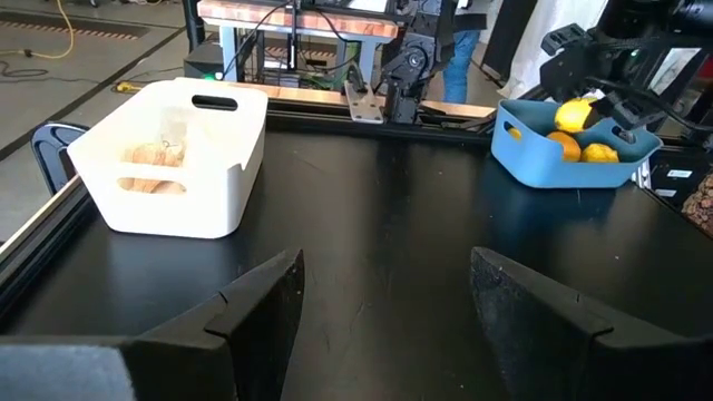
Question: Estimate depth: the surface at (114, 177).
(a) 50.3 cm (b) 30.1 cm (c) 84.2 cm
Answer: b

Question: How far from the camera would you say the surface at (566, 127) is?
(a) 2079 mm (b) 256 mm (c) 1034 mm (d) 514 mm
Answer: d

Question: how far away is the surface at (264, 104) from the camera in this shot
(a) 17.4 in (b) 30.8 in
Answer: a

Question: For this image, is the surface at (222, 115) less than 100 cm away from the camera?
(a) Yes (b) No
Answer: a

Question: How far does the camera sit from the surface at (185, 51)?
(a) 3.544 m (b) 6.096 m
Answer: a

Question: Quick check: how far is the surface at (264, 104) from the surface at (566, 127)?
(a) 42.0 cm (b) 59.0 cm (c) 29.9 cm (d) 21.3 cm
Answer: a

